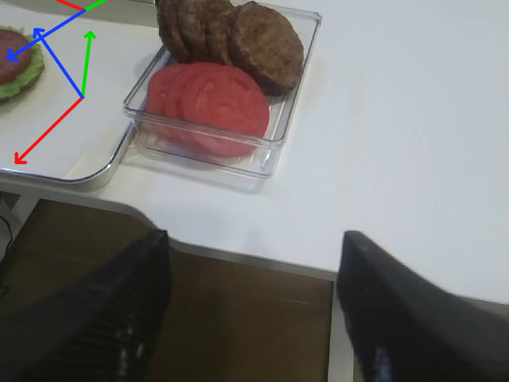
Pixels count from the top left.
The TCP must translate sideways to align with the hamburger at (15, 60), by 21.9 centimetres left.
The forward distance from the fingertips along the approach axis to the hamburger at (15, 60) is 27.1 centimetres.
